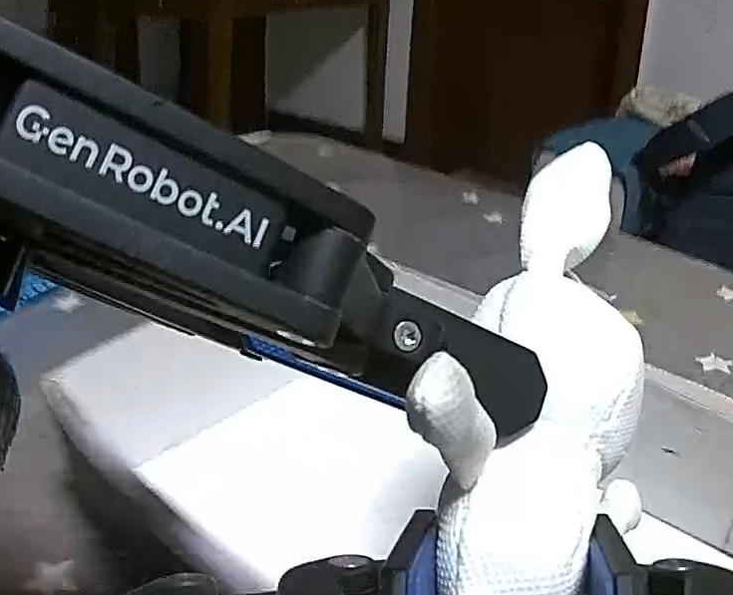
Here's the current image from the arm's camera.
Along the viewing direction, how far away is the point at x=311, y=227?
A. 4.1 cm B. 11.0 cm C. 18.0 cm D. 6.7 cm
B
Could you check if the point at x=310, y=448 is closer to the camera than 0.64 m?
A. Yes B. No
A
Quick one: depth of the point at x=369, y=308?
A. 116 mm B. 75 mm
A
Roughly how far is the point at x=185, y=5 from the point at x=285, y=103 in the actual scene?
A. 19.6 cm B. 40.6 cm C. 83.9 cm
C
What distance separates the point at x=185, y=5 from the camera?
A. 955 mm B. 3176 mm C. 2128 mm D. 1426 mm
C
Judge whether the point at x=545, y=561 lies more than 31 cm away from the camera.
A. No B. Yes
A
